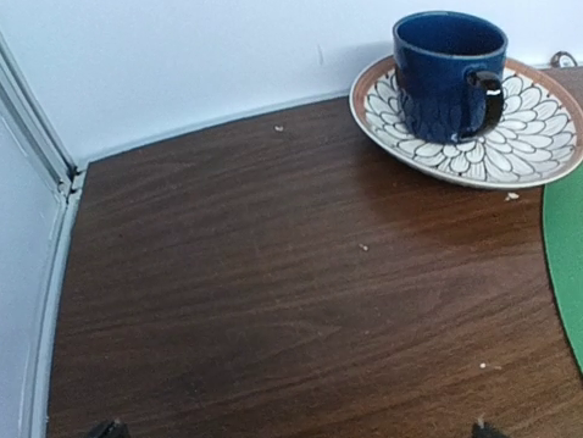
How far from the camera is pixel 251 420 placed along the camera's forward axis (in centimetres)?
20.6

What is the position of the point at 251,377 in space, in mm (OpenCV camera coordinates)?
(-23, 91, 224)

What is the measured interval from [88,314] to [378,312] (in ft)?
0.667

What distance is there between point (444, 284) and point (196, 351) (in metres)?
0.161

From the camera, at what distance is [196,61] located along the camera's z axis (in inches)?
14.80

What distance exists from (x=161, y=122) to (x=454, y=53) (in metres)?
0.299

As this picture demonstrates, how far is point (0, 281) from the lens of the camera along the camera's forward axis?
0.287m

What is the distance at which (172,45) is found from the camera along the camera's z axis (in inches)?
14.08

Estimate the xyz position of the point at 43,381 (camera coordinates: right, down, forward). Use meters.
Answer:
(-0.177, 0.113, 0.239)

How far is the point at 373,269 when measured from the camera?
10.28 inches

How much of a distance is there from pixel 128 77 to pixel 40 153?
128mm

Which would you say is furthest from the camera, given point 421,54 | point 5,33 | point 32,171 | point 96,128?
point 96,128

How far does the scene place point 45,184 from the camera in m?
0.391

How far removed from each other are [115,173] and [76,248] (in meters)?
0.090

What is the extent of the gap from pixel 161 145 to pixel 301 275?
0.702ft

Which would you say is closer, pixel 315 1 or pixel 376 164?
pixel 376 164

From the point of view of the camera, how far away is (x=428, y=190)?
0.981 feet

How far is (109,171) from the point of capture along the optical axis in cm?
37.7

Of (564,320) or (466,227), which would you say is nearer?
(564,320)

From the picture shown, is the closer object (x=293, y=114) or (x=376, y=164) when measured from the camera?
(x=376, y=164)

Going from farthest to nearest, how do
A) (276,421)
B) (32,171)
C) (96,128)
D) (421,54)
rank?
(96,128), (32,171), (421,54), (276,421)

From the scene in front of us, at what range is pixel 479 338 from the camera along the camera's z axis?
21.7 cm

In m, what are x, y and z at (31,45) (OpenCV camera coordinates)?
(-0.256, -0.174, 0.327)
